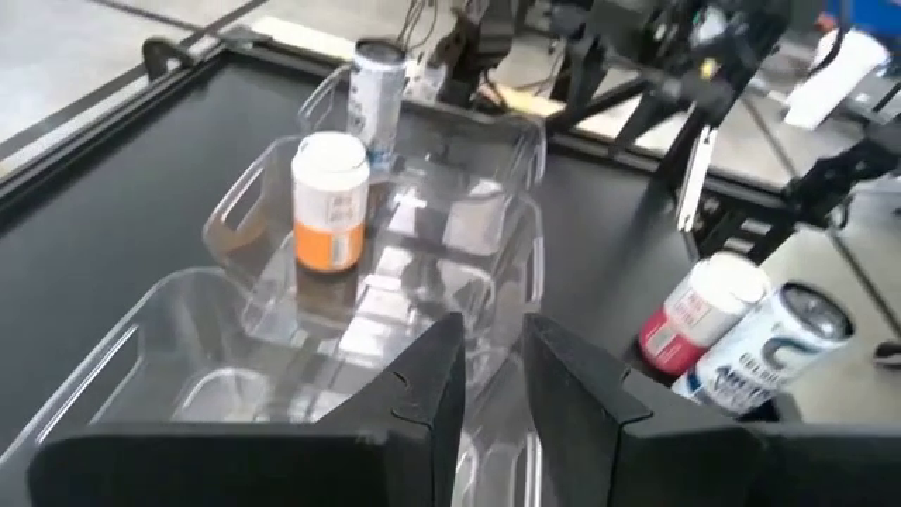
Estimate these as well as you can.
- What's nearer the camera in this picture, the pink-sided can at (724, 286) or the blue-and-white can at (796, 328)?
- The blue-and-white can
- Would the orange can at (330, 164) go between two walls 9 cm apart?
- Yes
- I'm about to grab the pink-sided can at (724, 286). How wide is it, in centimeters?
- Around 6 cm
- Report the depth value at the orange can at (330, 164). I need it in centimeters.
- Around 37 cm
